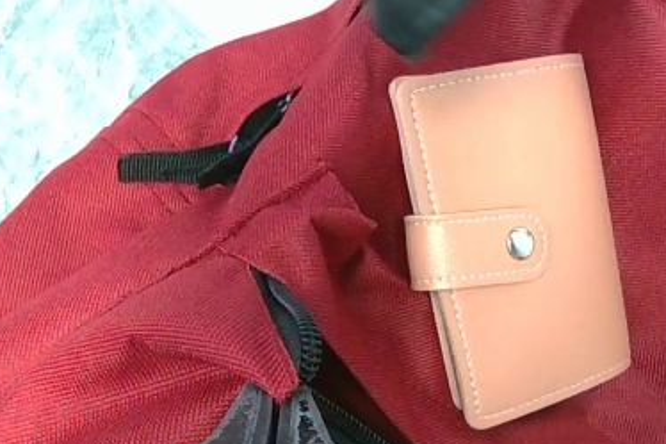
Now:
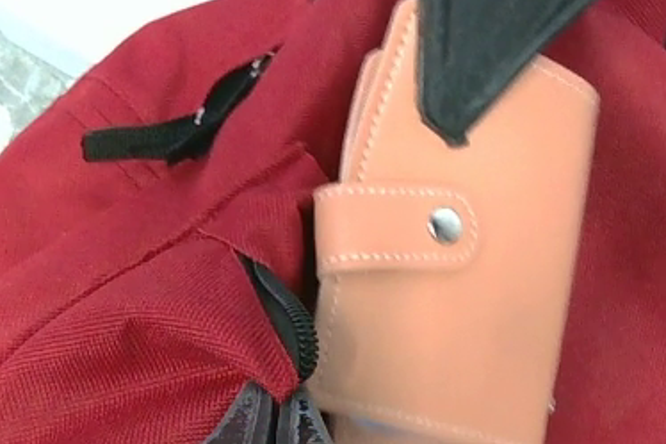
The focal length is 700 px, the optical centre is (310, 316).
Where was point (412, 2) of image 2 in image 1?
moved
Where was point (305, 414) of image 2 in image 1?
on the gripper
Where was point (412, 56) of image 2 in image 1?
moved
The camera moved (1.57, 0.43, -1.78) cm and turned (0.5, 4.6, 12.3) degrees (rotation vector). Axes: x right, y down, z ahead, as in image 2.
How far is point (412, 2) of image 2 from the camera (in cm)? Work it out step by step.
Same point in image 1: it moved, so can't triangulate
Depth by eye ≈ 16.7 cm
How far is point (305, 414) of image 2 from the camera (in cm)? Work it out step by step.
Same point in image 1: it moves with the camera, so can't triangulate
Depth by eye ≈ 12.1 cm
